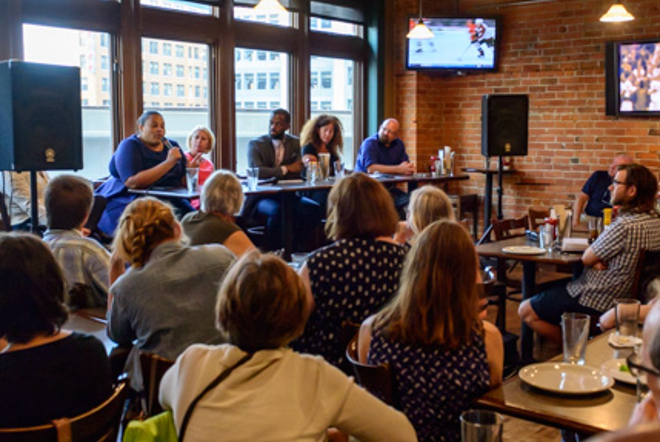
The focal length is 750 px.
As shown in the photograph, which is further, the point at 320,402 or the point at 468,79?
the point at 468,79

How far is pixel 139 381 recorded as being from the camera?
245cm

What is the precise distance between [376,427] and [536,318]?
2838 millimetres

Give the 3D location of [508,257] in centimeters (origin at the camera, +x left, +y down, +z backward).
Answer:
(-109, 22, -449)

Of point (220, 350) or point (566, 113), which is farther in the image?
point (566, 113)

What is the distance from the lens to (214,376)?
63.6 inches

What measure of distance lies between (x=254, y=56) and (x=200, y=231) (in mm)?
4585

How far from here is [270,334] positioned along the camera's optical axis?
1668 mm

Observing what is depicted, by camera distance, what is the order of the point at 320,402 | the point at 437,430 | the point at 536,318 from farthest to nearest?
the point at 536,318, the point at 437,430, the point at 320,402

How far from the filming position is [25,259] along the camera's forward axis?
1900 mm

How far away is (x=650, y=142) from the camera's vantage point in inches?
280

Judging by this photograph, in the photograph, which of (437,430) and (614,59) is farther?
(614,59)

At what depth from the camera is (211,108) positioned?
737cm

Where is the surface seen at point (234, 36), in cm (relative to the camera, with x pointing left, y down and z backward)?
(92, -180, -737)

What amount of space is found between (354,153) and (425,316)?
673 cm

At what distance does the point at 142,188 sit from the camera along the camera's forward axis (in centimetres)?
585

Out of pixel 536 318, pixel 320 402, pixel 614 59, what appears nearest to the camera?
pixel 320 402

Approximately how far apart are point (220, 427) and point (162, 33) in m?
5.80

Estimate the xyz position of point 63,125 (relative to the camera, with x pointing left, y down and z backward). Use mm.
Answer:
(1651, -595, -4782)

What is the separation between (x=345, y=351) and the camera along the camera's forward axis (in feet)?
8.97

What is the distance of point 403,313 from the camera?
2.14 metres

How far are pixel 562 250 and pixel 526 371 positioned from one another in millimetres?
2498

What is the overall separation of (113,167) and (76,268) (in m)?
2.99
